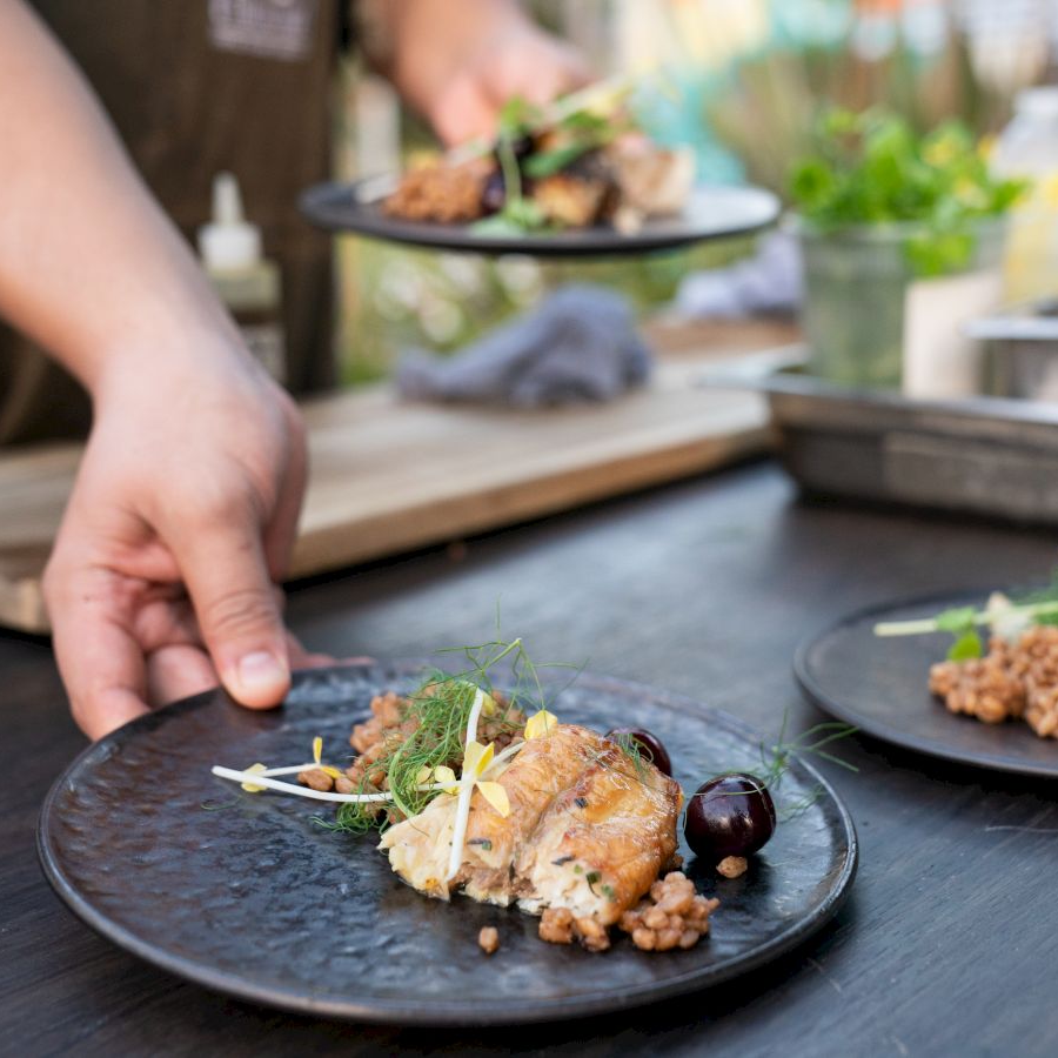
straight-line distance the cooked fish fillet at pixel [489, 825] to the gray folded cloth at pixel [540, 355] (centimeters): 86.8
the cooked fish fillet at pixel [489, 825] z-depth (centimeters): 74.3
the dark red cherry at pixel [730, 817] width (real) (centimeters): 2.7
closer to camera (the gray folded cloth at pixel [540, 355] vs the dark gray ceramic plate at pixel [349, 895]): dark gray ceramic plate
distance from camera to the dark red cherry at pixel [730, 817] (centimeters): 75.0
